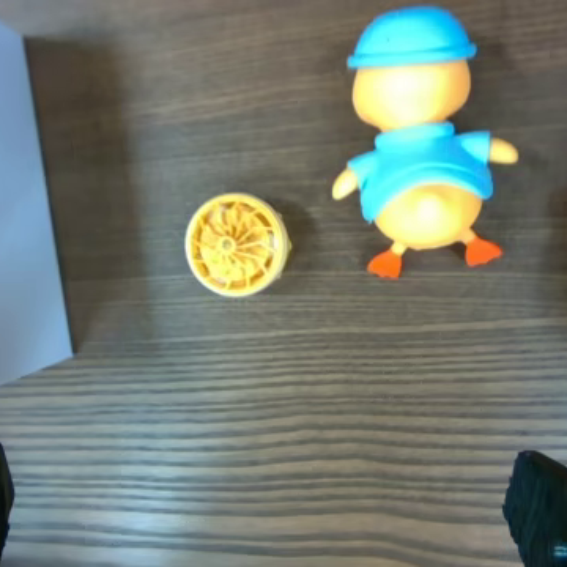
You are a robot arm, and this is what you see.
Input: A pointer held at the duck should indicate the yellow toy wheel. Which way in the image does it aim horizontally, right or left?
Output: left
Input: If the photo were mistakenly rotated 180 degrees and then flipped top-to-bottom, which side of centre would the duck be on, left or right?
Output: left
